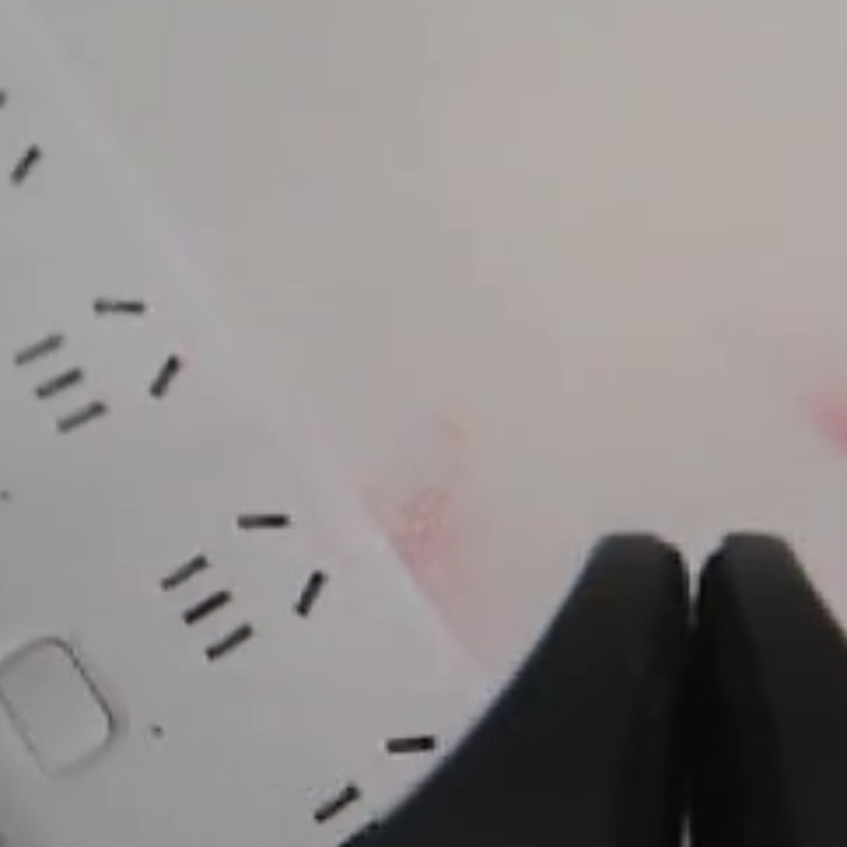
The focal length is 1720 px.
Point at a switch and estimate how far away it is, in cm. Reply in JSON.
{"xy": [47, 691], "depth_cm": 25.4}
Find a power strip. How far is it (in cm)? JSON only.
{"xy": [162, 656], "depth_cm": 26.2}
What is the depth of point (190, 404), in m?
0.277
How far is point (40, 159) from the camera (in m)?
0.285
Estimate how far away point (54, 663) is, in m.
0.256
